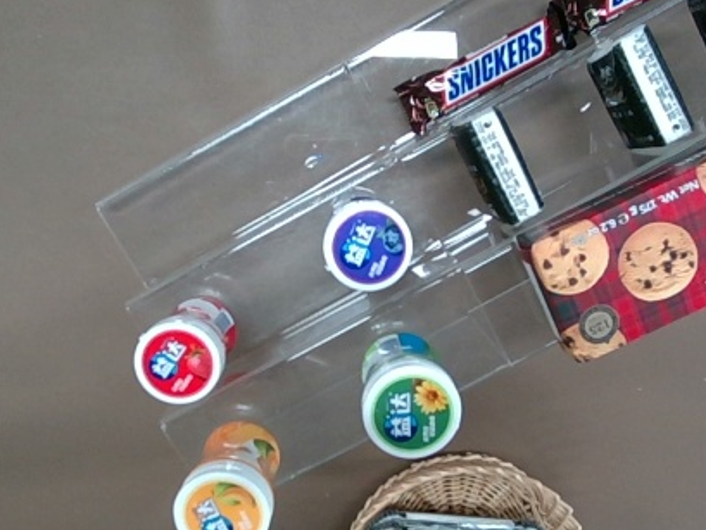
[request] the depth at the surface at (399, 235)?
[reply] 38.7cm.
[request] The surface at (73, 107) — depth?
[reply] 55.9cm.
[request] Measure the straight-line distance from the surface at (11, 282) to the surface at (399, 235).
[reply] 36.7cm.
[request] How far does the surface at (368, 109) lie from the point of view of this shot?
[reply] 55.9cm.
